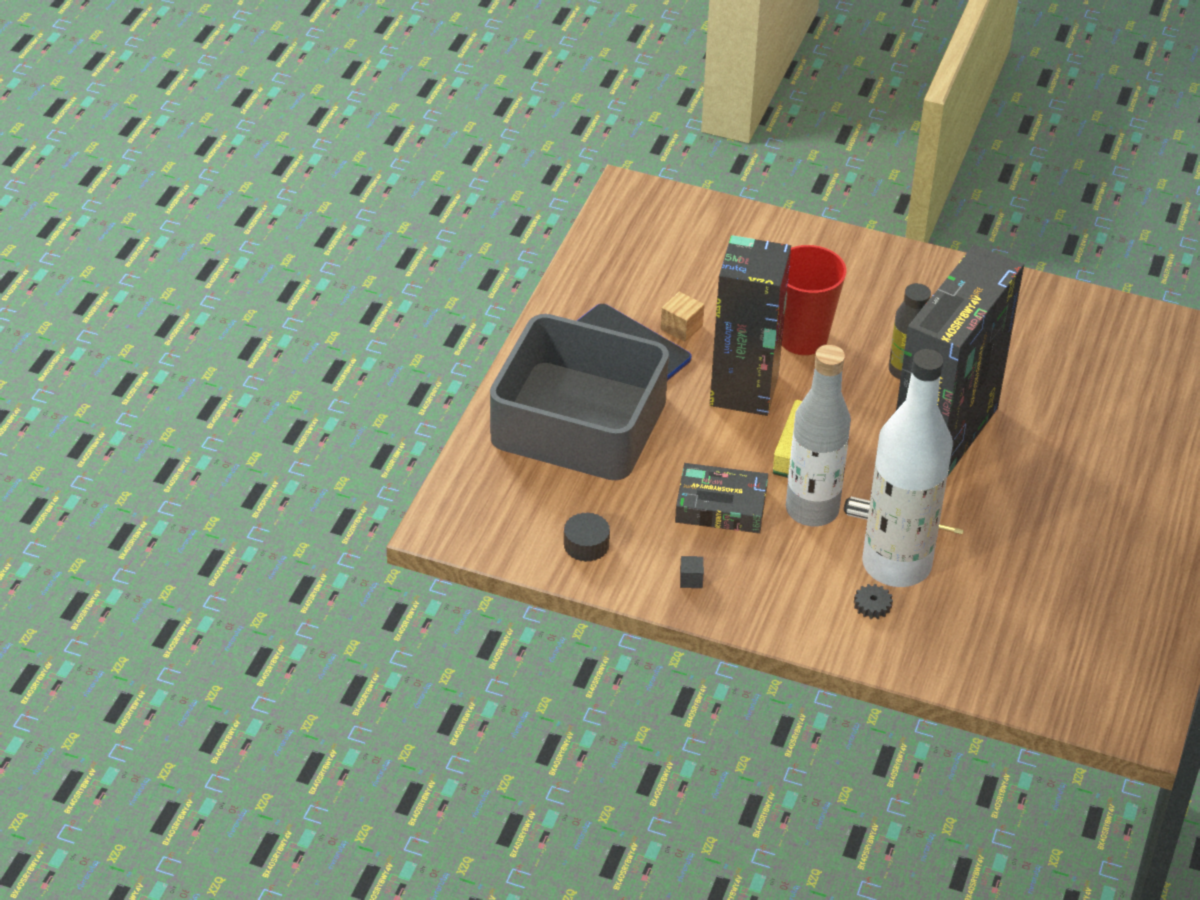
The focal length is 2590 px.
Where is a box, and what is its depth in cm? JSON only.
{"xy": [721, 498], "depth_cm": 283.8}
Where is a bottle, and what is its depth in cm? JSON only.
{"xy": [819, 444], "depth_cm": 276.0}
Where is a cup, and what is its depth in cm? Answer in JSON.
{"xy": [811, 298], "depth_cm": 296.6}
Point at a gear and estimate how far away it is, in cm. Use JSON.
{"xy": [873, 601], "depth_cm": 275.8}
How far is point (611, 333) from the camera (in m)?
2.954
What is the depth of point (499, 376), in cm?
290.0
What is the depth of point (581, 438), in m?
2.863
